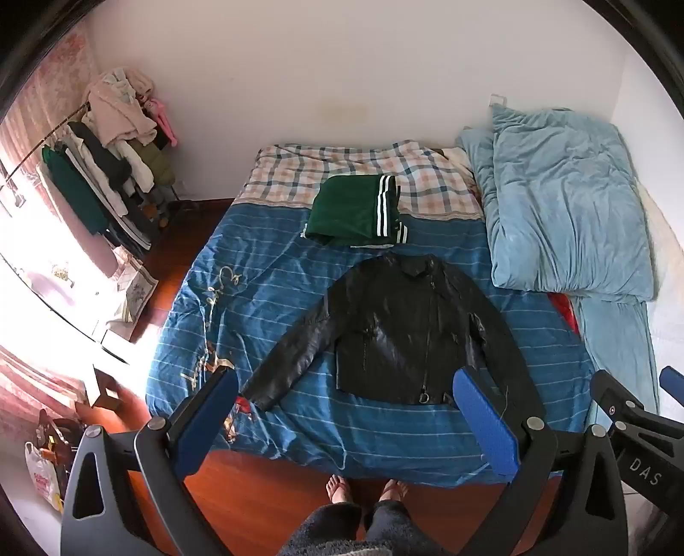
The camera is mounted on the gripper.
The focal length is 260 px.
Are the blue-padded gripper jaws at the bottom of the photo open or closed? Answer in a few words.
They are open
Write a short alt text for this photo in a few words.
Black jacket laid out on a bed
whats closer to the camera the surface at x=380, y=236 or the plaid blanket at x=432, y=183
The surface at x=380, y=236
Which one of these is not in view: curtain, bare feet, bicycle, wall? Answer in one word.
Bicycle
Say how far the surface at x=257, y=389 is from the folded green garment at x=354, y=210. (in mm)
657 mm
What's the depth to the wooden floor at x=265, y=504? (in mm)
940 mm
